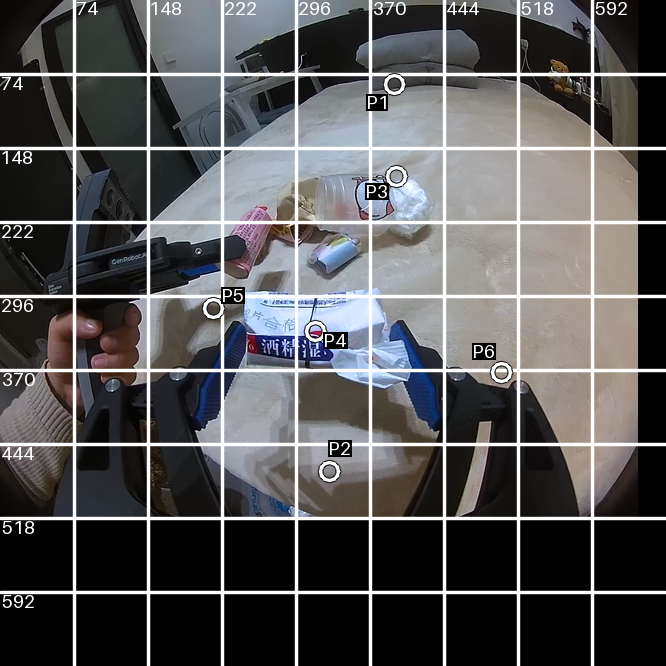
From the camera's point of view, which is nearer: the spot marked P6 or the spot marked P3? spot marked P6
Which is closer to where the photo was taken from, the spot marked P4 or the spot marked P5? spot marked P4
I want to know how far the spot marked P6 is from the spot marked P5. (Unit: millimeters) 299
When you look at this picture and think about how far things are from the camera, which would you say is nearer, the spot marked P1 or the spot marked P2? spot marked P2
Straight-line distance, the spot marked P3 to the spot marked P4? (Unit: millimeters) 313
